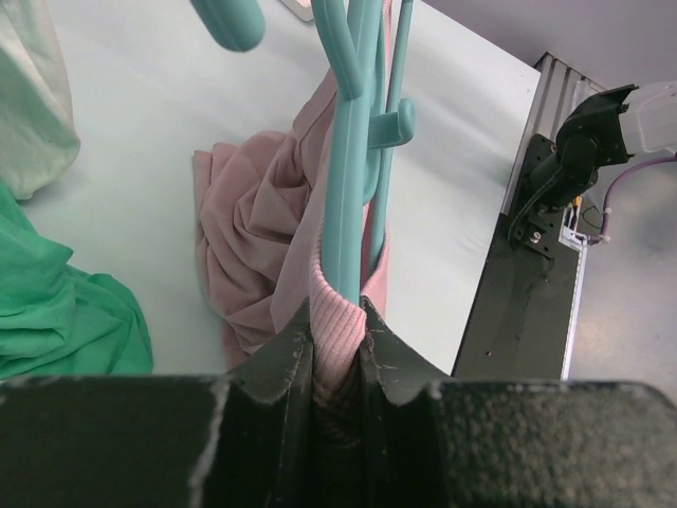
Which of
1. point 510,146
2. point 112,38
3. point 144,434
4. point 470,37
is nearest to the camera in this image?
point 144,434

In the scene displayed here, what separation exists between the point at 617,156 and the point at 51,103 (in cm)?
52.4

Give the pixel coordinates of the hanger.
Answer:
[344, 159]

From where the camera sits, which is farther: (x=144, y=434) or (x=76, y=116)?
(x=76, y=116)

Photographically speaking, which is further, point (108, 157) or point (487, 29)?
point (487, 29)

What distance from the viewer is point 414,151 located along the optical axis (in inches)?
20.87

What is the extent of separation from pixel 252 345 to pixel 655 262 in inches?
22.10

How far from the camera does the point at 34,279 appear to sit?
0.271m

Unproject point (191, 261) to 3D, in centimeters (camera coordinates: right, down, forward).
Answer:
(-14.3, 0.4, 39.2)

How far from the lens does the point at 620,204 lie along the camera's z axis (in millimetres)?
601

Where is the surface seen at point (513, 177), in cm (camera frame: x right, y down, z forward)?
(23.5, -11.0, 56.5)

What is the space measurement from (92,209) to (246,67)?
25.5 cm

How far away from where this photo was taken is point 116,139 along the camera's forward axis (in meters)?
0.421

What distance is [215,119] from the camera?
465 millimetres

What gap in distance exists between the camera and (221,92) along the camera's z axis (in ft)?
1.583

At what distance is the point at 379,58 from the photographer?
0.123 m

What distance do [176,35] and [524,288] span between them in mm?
518

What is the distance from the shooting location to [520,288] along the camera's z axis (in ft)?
1.595
